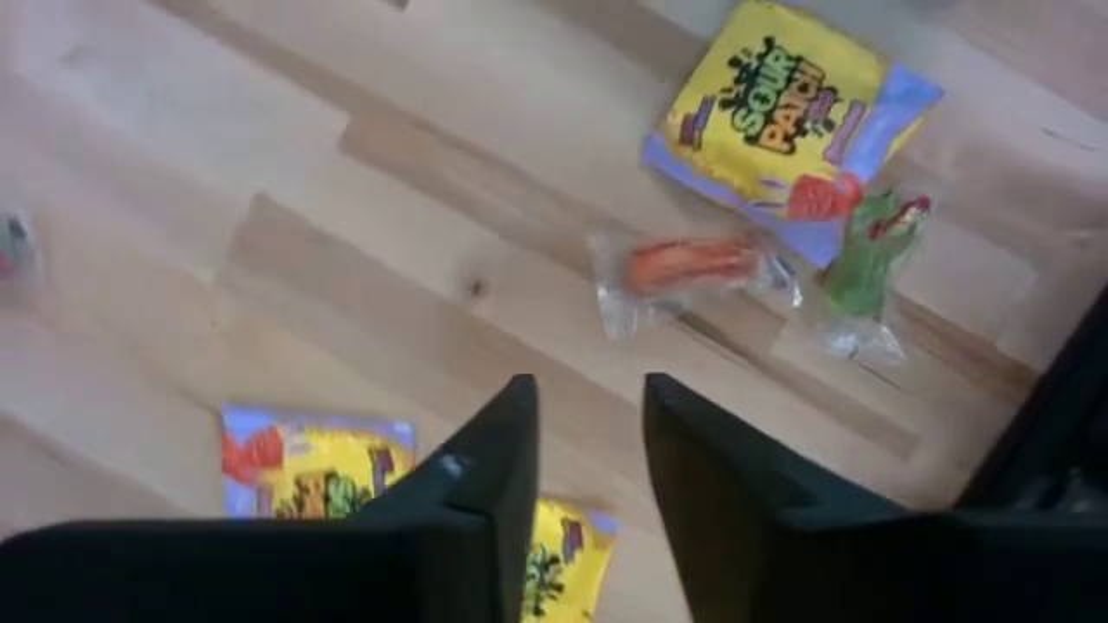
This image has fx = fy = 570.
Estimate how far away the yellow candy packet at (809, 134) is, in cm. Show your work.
Physical span ~ 7.3 cm
Edge pixels: (698, 67), (875, 174)
Span in pixels = sqrt((875 - 698)**2 + (174 - 67)**2) = 207 px
Depth = focal length * physical span / span in pixels = 570 * 7.3 / 207 = 20.1 cm
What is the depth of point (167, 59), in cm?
21.6
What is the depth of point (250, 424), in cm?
23.0
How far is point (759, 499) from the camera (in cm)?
6.3
